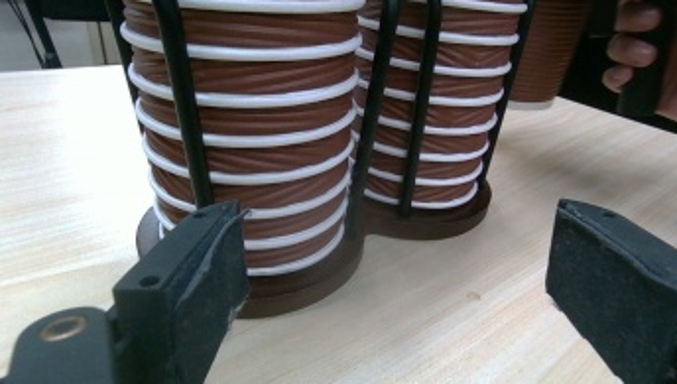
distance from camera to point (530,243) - 234 mm
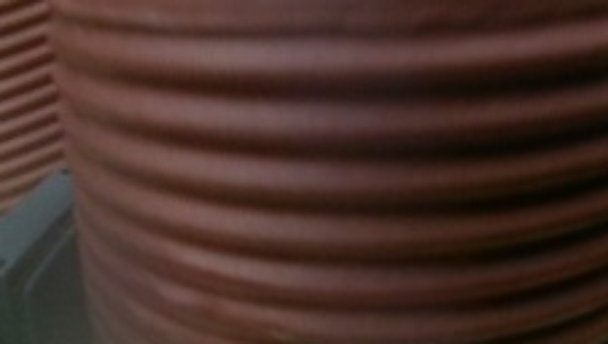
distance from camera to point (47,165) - 126 mm
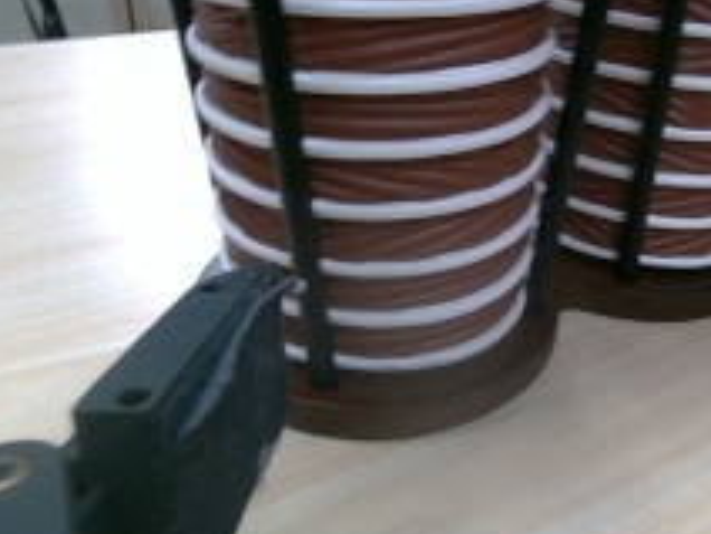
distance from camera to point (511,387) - 189 mm
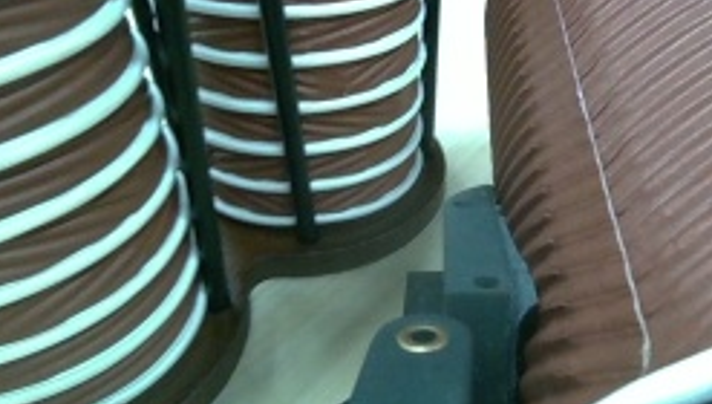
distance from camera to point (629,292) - 68 mm
